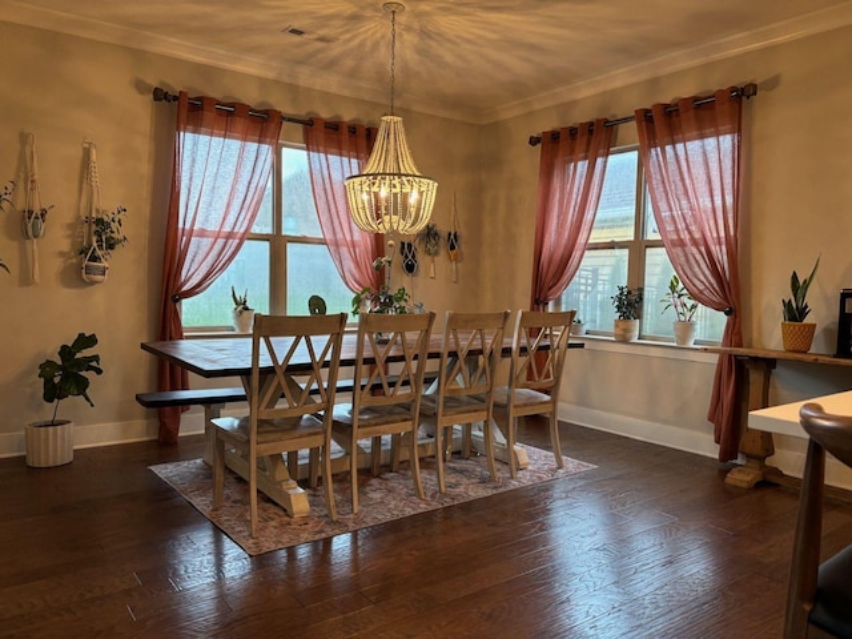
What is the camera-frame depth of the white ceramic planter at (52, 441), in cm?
363.5
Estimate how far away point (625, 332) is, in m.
4.684
